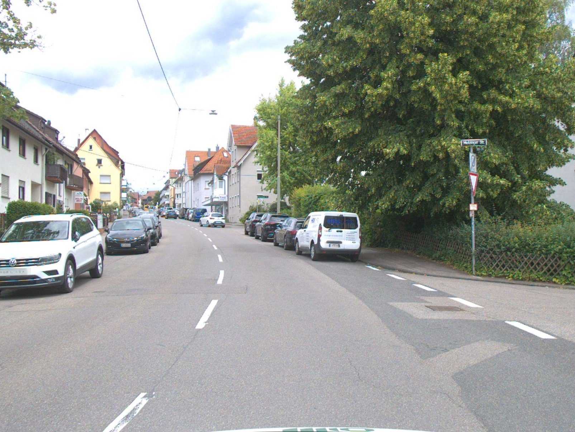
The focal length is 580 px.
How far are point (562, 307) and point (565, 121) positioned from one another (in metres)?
11.6

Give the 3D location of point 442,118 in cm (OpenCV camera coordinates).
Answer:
(525, -313, 1951)

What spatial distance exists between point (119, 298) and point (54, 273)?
162 centimetres

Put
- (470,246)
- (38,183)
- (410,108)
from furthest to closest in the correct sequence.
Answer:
(38,183) > (410,108) > (470,246)

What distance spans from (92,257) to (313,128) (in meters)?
12.2

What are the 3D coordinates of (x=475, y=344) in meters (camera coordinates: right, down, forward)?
(2.43, 1.58, 7.46)

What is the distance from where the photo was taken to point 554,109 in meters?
21.3

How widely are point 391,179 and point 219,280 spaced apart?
30.0 ft

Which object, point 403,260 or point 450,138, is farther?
point 403,260

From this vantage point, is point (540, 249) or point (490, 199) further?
point (490, 199)

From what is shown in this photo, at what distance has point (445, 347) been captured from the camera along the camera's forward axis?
7098mm

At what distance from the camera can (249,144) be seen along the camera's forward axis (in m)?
75.8

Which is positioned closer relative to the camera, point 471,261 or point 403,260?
point 471,261

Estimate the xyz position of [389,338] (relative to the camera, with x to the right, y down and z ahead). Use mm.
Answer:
(1336, 1519, 7568)

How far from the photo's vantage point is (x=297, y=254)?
2480cm

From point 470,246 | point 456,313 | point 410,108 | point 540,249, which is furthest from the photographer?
point 410,108

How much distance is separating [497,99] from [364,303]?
39.3 ft

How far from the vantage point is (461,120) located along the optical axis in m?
22.8

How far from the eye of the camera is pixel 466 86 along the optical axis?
737 inches

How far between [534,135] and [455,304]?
11787 mm

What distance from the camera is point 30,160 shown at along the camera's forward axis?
3992cm

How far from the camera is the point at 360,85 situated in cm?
2160

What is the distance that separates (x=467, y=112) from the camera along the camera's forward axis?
20207 mm
